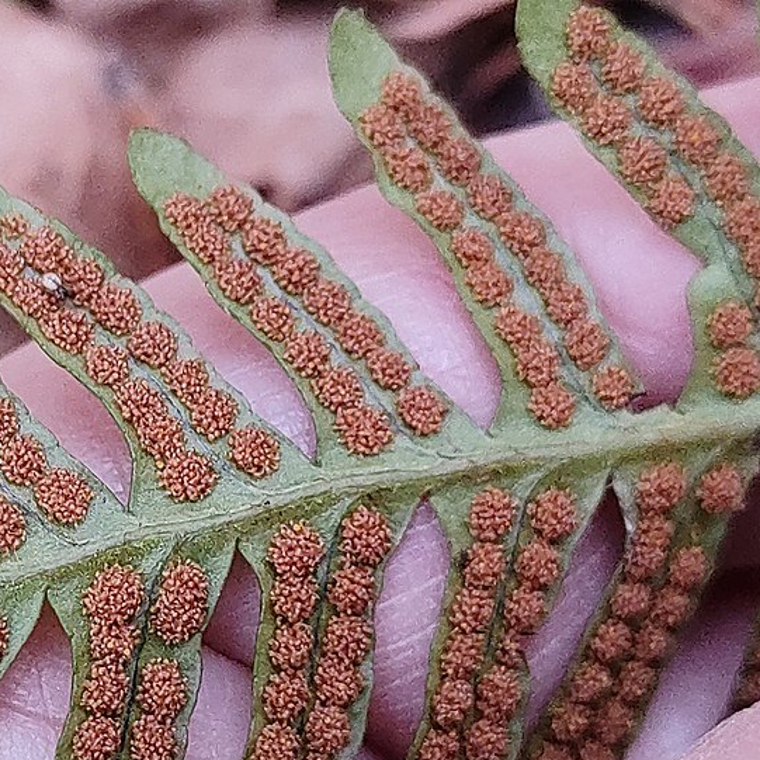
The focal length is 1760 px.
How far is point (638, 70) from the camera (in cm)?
9.3
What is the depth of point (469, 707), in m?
0.092
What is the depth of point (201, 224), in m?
0.091
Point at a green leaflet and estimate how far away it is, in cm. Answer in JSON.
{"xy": [476, 217], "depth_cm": 9.3}
